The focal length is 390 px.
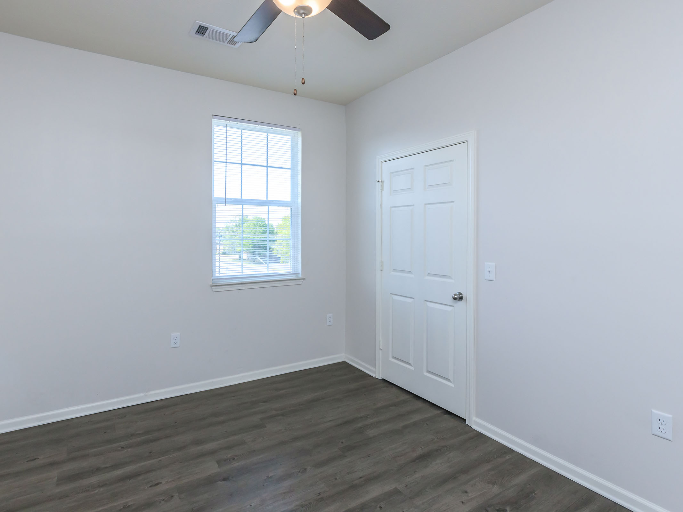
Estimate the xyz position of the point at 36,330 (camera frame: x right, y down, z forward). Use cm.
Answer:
(-220, 53, 282)

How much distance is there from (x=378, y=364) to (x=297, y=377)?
0.79 meters

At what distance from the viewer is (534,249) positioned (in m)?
2.37

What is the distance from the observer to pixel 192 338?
11.1 ft

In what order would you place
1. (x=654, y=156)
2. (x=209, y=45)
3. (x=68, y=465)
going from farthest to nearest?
(x=209, y=45)
(x=68, y=465)
(x=654, y=156)

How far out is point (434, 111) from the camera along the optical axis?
304cm

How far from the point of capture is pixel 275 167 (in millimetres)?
3797

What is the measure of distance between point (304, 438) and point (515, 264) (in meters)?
1.81

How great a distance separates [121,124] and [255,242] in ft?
4.71

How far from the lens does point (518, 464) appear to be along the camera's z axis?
2293 mm

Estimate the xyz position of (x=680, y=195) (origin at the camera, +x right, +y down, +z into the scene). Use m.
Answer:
(1.56, -0.28, 1.77)

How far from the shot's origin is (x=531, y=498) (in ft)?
6.52

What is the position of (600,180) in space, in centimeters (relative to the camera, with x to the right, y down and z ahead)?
(138, -40, 204)

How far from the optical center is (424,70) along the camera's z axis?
3119 millimetres

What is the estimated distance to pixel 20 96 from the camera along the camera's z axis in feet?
9.01

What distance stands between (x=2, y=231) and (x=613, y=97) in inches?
153

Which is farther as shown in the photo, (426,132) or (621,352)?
(426,132)

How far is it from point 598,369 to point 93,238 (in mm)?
3486

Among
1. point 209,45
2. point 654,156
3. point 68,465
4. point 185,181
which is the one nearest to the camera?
point 654,156

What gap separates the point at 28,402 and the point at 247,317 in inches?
65.8

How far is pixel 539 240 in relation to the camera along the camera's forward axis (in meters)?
2.34

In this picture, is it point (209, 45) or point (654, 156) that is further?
point (209, 45)

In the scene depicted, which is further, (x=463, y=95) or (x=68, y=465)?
(x=463, y=95)
